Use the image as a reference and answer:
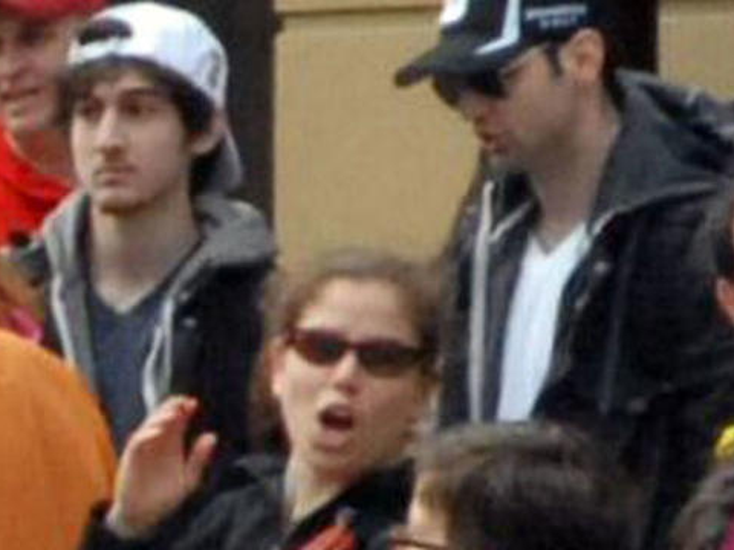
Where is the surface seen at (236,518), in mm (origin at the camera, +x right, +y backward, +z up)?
(-172, -9766, -320)

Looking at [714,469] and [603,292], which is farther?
[603,292]

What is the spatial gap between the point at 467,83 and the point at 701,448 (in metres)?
0.77

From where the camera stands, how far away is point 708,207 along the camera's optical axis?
10524 millimetres

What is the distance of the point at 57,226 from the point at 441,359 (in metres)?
2.57

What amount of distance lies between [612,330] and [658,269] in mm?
112

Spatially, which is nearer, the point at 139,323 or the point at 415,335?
the point at 415,335

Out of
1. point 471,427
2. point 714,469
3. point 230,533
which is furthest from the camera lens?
point 230,533

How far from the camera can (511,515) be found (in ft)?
25.7

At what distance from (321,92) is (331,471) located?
7.92 meters

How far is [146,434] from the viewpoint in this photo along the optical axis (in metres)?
9.73

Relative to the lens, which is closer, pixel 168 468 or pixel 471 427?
pixel 471 427

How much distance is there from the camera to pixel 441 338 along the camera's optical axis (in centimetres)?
993

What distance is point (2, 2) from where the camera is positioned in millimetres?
13593

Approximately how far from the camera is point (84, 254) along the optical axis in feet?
40.9

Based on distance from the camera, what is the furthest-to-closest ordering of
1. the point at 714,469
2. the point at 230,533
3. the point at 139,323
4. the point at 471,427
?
the point at 139,323, the point at 230,533, the point at 471,427, the point at 714,469

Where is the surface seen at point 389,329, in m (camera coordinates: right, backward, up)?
(0.03, -9.72, -0.07)

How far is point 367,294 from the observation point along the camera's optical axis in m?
9.85

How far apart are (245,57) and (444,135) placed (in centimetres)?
179

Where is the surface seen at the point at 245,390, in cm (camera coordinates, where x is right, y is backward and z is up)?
(-19, -1184, -18)

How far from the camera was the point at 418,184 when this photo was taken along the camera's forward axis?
56.5 feet

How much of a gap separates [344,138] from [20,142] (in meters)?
3.77

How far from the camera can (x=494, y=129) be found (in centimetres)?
1111
